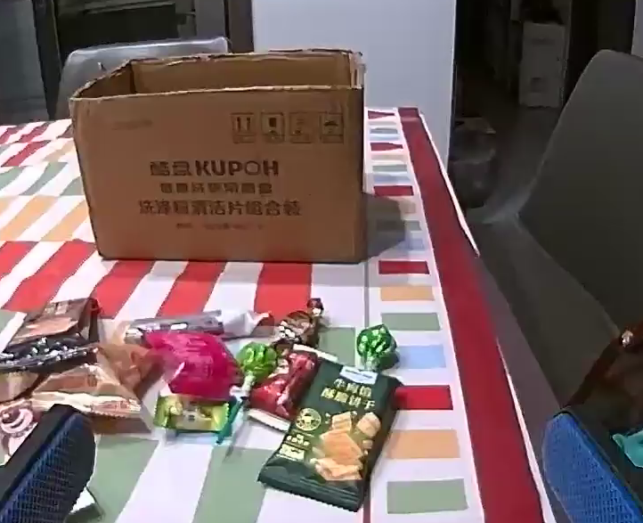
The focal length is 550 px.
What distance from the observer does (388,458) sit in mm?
284

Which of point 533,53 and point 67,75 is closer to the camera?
point 67,75

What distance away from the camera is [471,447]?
0.286 m

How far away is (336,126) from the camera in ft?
1.267

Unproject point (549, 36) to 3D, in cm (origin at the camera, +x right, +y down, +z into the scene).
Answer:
(151.0, -146.8, 318.2)

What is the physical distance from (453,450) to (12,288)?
38.1 cm

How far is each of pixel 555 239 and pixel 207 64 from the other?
2.165 feet

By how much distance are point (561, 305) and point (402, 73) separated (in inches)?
38.72

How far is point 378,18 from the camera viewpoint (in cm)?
146.3

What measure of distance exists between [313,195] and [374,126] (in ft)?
1.265

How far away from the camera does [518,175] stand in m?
2.466

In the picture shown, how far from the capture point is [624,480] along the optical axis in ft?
0.248

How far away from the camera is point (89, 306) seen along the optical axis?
379mm

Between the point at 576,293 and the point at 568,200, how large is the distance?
15.3 cm

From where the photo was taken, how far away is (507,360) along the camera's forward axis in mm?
343

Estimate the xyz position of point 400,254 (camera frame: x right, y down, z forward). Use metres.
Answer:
(0.067, -0.006, 0.466)

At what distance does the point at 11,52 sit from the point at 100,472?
1.941 m

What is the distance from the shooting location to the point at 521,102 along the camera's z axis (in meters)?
3.469

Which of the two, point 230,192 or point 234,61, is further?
point 234,61

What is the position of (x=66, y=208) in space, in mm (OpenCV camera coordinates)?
(-283, -57, 561)

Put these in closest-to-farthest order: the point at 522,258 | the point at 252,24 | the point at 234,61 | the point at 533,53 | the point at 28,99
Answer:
the point at 234,61 → the point at 522,258 → the point at 252,24 → the point at 28,99 → the point at 533,53

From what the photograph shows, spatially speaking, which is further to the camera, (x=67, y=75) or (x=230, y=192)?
(x=67, y=75)

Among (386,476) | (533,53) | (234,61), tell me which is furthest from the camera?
(533,53)
